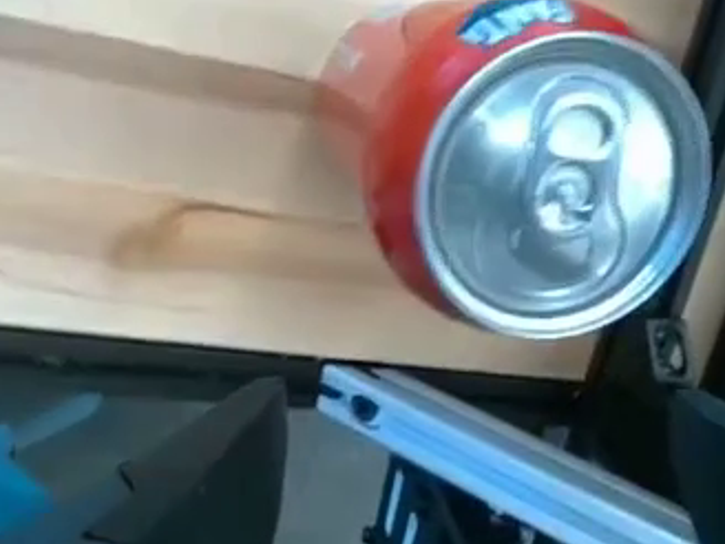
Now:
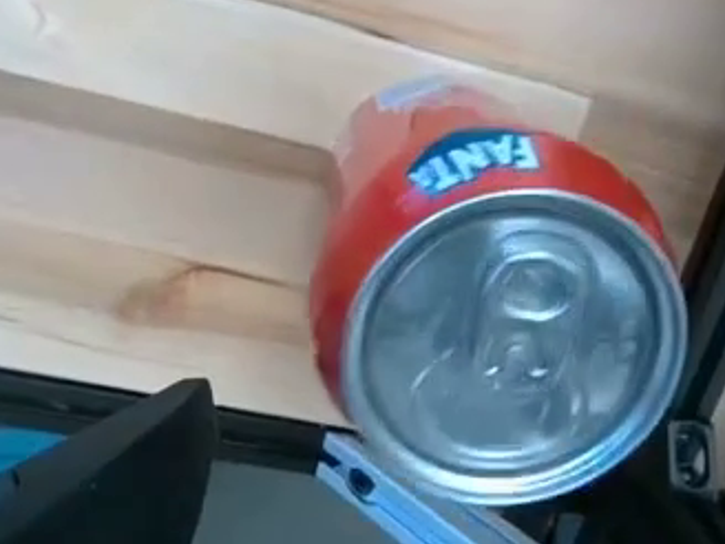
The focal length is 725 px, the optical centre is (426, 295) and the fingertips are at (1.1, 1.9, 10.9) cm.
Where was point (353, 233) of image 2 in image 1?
[403, 98]
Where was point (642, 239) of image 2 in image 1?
[668, 78]
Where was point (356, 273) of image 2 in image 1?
[423, 127]
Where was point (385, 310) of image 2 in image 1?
[442, 162]
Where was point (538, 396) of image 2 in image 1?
[583, 236]
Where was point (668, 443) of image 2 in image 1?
[649, 341]
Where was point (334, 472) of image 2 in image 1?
[336, 403]
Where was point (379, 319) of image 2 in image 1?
[436, 171]
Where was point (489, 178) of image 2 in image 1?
[534, 30]
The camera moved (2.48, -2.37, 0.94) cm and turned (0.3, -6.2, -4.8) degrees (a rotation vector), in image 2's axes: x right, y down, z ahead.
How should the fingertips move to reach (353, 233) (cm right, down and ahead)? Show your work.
Same point in image 1: (403, 98)
Lens distortion: small
Corrected for the turn = (403, 98) rotated by (-0.3, 6.2, 4.8) degrees = (498, 103)
Shift in x = 498 - 353 = 145 px
Pixels from centre = 498 - 426 = 72 px
Depth = (focal length · move right - pixels from centre · move ahead) / shift = (725 · 2.48 - 72 · 0.94) / 145 = (1798 - 67.68) / 145 = 1730.32 / 145 = 11.9 cm
Right of the camera = (x - centre x) · depth / focal length = (353 - 426) · 11.9 / 725 = -1.2 cm
Down from the camera = (y - centre y) · depth / focal length = (233 - 295) · 11.9 / 725 = -1.0 cm
Offset = (right, down, depth) - fingertips = (-1.2, -1.0, 11.9) - (1.1, 1.9, 10.9) = (-2.3, -2.9, 1.0) cm
Between the fingers? no
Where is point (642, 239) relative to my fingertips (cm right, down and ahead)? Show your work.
Same point in image 1: (668, 78)
Lens distortion: small
Corrected for the turn = (668, 78) rotated by (-0.3, 6.2, 4.8) degrees = (777, 98)
Shift in y = 98 - 239 = -141 px
Pixels from centre = 98 - 295 = -197 px
Depth = (focal length · move down - pixels from centre · move ahead) / shift = (725 · (-2.37) - (-197) · 0.94) / (-141) = (-1718.25 - (-185.18)) / (-141) = -1533.07 / (-141) = 10.9 cm
Right of the camera = (x - centre x) · depth / focal length = (642 - 426) · 10.9 / 725 = 3.2 cm
Down from the camera = (y - centre y) · depth / focal length = (239 - 295) · 10.9 / 725 = -0.8 cm
Offset = (right, down, depth) - fingertips = (3.2, -0.8, 10.9) - (1.1, 1.9, 10.9) = (2.1, -2.7, 0.0) cm
Between the fingers? no
